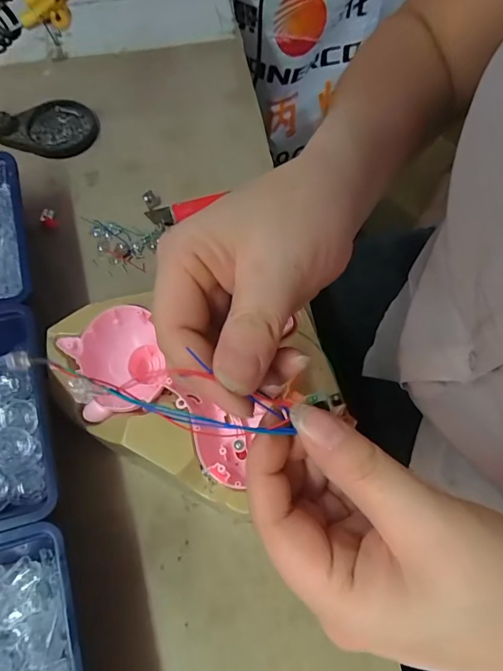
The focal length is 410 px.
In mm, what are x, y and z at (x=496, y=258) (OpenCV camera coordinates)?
(126, -39, 220)

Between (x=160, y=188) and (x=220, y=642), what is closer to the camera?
(x=220, y=642)

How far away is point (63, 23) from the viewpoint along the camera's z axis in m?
0.339

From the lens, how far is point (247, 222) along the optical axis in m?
0.152

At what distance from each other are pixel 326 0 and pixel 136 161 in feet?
1.478

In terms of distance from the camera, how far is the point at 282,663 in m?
0.238

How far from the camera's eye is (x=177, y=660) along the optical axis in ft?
0.784

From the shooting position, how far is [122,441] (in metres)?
0.250

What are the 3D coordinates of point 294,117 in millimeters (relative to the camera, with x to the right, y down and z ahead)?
(77, -395, 793)

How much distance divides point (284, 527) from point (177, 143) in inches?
16.21

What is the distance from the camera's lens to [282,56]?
2.247 ft

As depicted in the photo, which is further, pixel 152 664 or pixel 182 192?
pixel 182 192

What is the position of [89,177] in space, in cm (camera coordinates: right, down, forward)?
(-15.7, -15.1, 40.6)

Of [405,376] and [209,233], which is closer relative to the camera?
[209,233]

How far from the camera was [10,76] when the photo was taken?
18.49 inches

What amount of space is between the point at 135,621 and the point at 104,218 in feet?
1.082

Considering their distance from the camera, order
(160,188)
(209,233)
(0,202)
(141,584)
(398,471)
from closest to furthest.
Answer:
(398,471) → (209,233) → (141,584) → (0,202) → (160,188)

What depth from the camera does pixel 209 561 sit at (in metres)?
0.263

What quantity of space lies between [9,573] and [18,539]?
1.35 inches

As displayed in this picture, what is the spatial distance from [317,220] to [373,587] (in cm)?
12.2

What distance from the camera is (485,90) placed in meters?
0.231

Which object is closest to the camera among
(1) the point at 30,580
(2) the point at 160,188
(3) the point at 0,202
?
(1) the point at 30,580

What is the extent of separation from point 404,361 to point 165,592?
0.224 metres
